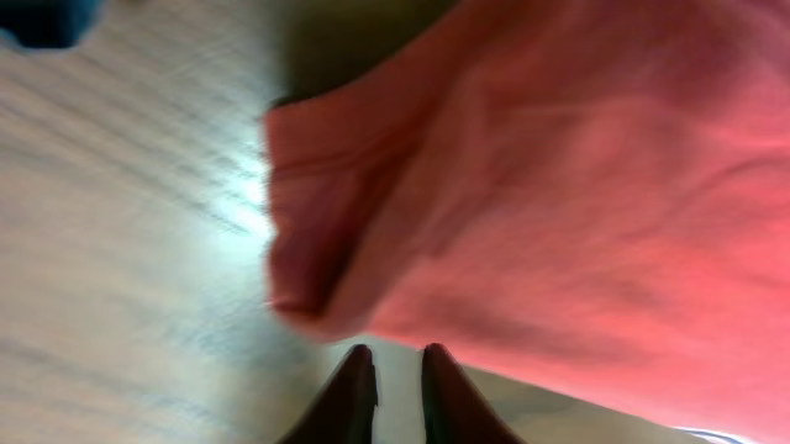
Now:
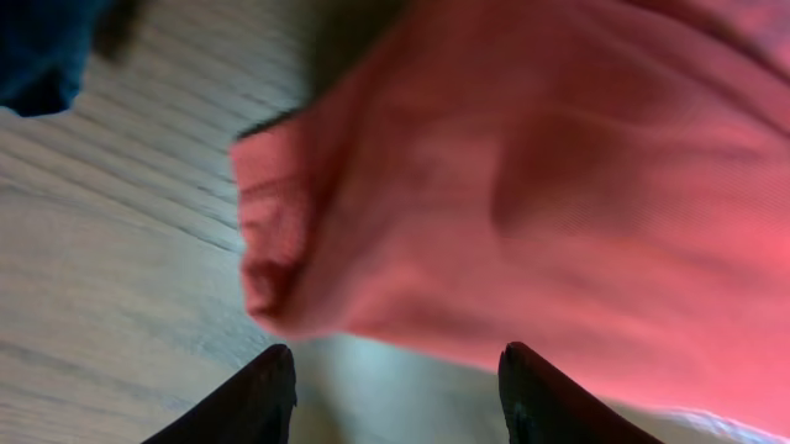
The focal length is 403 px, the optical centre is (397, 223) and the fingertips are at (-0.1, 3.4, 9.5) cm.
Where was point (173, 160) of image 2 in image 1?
[193, 122]
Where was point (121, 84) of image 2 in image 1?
[139, 24]
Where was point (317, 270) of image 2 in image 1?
[360, 266]
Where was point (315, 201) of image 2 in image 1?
[360, 186]
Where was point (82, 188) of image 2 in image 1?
[76, 147]
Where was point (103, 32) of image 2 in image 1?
out of view
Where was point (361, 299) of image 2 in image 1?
[393, 297]
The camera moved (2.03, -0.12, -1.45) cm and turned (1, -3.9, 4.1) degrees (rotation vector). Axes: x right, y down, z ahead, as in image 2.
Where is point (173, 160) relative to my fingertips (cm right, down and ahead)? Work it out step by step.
In image 1: (193, 122)
Lens distortion: small
Corrected for the turn = (193, 122) rotated by (-1, 3.9, -4.1) degrees = (221, 146)
Parallax in x = 221 − 173 = 48 px
Pixels from centre = 221 − 397 = -176 px
Depth = (focal length × move right − pixels from centre × move ahead) / parallax = (403 × 2.03 − (-176) × (-1.45)) / 48 = (818.09 − 255.2) / 48 = 562.89 / 48 = 11.7 cm
Right of the camera = (x − centre x) × depth / focal length = (173 − 397) × 11.7 / 403 = -6.5 cm
Down from the camera = (y − centre y) × depth / focal length = (160 − 223) × 11.7 / 403 = -1.8 cm
Offset = (right, down, depth) − fingertips = (-6.5, -1.8, 11.7) − (-0.1, 3.4, 9.5) = (-6.4, -5.2, 2.2) cm
Between the fingers? no
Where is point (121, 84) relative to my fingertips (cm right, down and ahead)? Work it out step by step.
In image 1: (139, 24)
Lens distortion: small
Corrected for the turn = (139, 24) rotated by (-1, 3.9, -4.1) degrees = (165, 58)
Parallax in x = 165 − 121 = 44 px
Pixels from centre = 165 − 397 = -232 px
Depth = (focal length × move right − pixels from centre × move ahead) / parallax = (403 × 2.03 − (-232) × (-1.45)) / 44 = (818.09 − 336.4) / 44 = 481.69 / 44 = 10.9 cm
Right of the camera = (x − centre x) × depth / focal length = (121 − 397) × 10.9 / 403 = -7.5 cm
Down from the camera = (y − centre y) × depth / focal length = (84 − 223) × 10.9 / 403 = -3.8 cm
Offset = (right, down, depth) − fingertips = (-7.5, -3.8, 10.9) − (-0.1, 3.4, 9.5) = (-7.4, -7.2, 1.4) cm
Between the fingers? no
